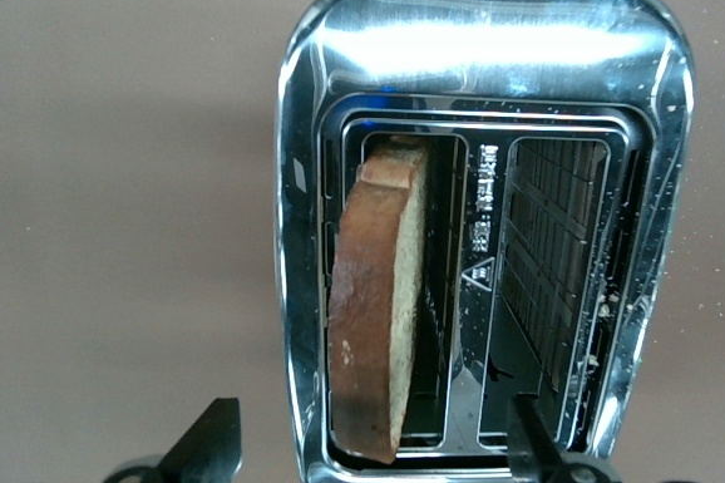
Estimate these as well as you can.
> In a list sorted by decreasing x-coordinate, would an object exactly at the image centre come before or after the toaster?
after
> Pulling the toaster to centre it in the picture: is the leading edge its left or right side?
left
